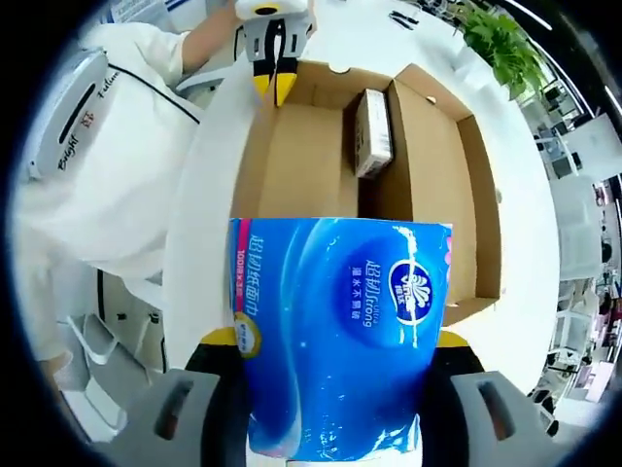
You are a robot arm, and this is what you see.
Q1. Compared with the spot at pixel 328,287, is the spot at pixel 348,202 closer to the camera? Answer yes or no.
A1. No

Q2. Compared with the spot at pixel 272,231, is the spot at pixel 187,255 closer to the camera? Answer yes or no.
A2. No

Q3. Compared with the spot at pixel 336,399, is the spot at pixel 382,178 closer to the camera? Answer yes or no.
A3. No

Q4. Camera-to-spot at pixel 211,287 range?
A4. 21.9 cm

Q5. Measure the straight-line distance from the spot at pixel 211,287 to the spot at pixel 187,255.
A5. 5.4 cm

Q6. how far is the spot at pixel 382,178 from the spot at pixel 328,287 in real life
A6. 20.5 cm

